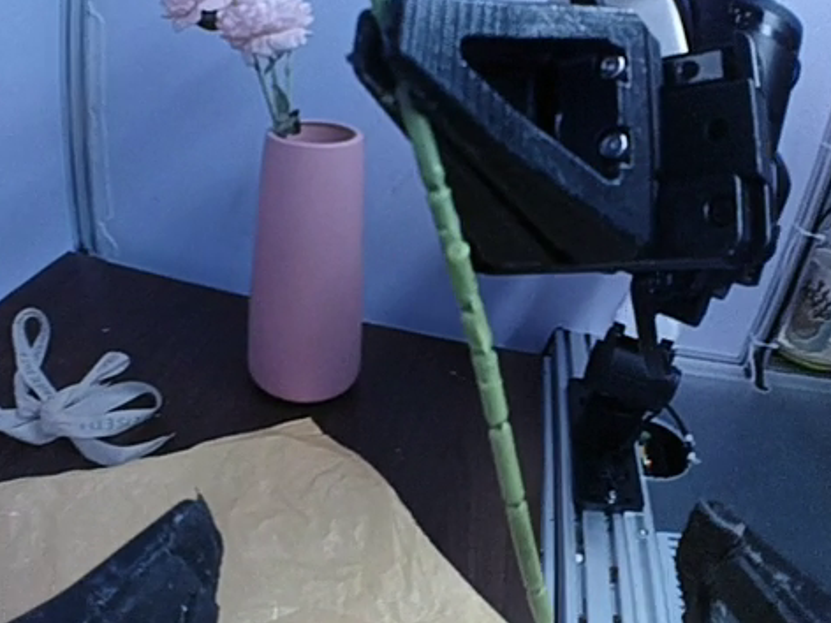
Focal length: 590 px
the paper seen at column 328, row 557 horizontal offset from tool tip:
9 cm to the left.
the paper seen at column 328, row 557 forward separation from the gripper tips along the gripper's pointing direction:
20 cm.
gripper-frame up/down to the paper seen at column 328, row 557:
30 cm down.
